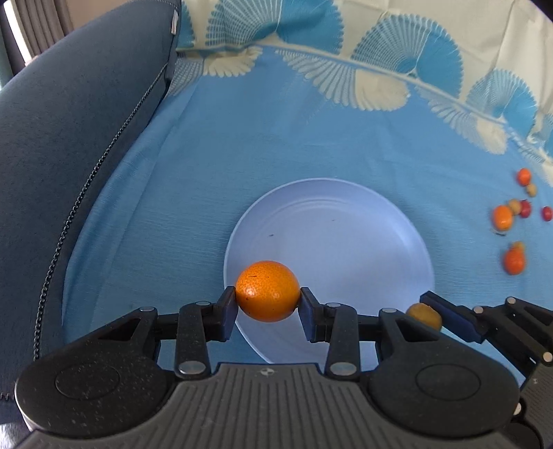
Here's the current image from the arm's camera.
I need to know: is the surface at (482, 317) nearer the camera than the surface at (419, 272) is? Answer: Yes.
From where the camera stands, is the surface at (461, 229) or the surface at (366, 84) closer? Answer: The surface at (461, 229).
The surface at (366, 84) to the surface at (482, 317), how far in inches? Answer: 16.5 inches.
